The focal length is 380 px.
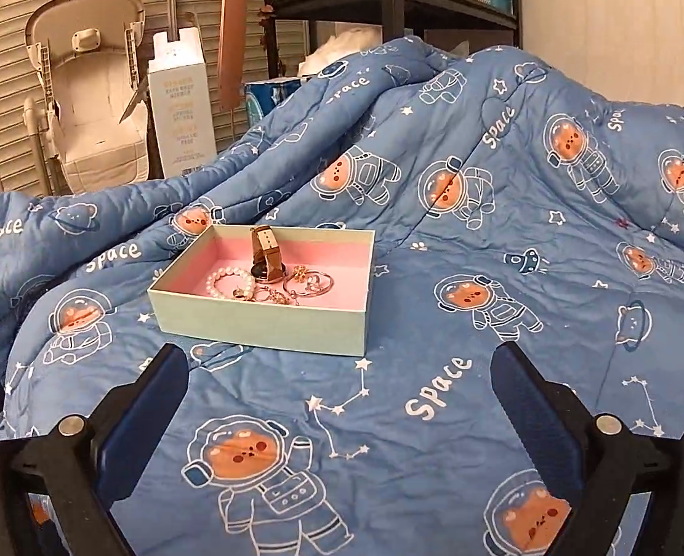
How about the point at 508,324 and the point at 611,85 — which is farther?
the point at 611,85

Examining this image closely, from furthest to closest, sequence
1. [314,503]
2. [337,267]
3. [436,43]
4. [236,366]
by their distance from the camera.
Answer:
[436,43], [337,267], [236,366], [314,503]

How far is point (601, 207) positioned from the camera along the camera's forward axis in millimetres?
432

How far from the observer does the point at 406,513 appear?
194mm

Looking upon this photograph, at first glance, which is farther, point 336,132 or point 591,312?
point 336,132

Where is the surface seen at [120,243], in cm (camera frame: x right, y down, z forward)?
(-28.2, -3.7, 42.2)

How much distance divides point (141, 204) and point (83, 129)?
41.64 inches

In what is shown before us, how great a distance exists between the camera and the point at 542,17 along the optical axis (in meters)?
0.994

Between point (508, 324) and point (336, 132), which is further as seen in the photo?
point (336, 132)

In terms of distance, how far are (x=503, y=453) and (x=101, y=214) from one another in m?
0.472

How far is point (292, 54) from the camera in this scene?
170.3 cm

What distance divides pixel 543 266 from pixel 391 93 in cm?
33.5

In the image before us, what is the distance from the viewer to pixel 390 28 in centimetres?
67.2

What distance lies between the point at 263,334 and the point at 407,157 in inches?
11.36

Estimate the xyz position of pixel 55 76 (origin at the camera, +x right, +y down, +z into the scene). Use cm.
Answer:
(-102.6, -67.9, 90.7)

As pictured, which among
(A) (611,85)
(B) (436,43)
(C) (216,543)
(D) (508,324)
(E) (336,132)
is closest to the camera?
(C) (216,543)

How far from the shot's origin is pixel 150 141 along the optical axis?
1.176m

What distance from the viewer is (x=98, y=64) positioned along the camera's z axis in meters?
1.032

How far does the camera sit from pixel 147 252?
16.31 inches

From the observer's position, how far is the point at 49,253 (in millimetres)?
339

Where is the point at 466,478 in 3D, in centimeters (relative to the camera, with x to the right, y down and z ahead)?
(8.0, 13.2, 21.1)

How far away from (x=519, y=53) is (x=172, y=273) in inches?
22.02

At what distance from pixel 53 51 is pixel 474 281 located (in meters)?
1.476
